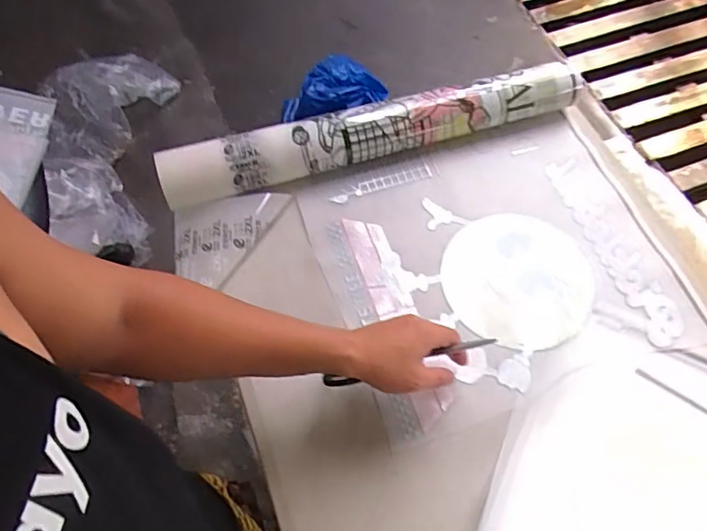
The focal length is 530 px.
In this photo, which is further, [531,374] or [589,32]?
[589,32]

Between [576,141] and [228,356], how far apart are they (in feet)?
2.013

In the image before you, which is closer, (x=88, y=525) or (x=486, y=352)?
(x=88, y=525)

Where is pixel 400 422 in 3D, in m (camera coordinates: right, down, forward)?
(0.053, 0.176, 0.598)

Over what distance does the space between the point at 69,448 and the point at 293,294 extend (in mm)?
433

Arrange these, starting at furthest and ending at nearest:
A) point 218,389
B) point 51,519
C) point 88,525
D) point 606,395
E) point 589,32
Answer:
point 589,32, point 218,389, point 606,395, point 88,525, point 51,519

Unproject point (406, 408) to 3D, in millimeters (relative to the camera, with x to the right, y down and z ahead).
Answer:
(59, 161, 602)

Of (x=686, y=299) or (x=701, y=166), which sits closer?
(x=686, y=299)

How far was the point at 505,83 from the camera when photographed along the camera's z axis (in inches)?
30.66

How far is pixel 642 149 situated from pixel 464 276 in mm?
1518

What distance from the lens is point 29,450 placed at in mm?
228

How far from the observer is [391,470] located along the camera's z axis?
582mm

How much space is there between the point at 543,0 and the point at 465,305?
7.101ft

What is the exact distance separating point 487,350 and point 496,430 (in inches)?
3.70

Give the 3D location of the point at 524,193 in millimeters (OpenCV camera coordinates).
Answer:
(241, -102, 749)

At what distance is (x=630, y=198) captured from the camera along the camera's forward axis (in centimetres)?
78.4

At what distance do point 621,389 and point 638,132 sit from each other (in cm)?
157.0

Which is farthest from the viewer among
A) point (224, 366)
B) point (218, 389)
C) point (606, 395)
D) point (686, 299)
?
point (218, 389)

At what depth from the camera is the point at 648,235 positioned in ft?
2.457

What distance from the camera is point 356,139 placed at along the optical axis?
727 millimetres

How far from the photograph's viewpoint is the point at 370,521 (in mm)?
563

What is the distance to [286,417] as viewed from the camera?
1.951ft

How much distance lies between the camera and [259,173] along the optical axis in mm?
708
